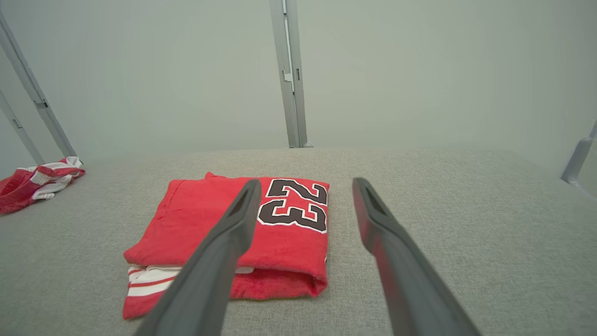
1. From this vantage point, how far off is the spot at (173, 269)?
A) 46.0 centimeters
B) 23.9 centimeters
B)
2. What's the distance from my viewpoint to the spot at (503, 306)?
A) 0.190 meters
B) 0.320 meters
A)
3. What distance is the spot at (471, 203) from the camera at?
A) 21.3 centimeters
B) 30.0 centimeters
B)
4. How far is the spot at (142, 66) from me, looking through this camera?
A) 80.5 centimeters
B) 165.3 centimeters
A)
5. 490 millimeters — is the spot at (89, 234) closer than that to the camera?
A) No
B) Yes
B)
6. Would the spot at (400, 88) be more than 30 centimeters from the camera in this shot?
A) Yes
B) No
A)
